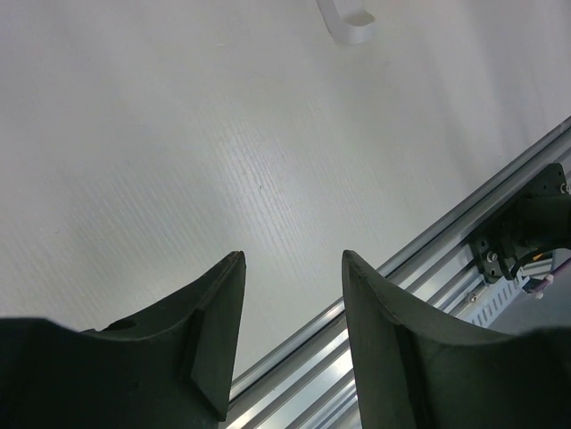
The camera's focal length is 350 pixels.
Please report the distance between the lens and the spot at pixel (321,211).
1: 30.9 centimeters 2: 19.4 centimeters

1: 30.9 centimeters

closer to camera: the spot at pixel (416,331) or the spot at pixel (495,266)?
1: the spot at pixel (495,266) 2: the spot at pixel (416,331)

2: the spot at pixel (416,331)

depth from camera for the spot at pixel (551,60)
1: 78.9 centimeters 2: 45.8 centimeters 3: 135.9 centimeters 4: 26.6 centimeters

2: 45.8 centimeters

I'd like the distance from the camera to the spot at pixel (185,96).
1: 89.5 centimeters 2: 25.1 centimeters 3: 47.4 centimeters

2: 25.1 centimeters

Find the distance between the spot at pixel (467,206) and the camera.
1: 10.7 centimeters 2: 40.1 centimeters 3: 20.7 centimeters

2: 40.1 centimeters

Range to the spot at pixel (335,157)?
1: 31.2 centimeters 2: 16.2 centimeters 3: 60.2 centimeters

1: 31.2 centimeters

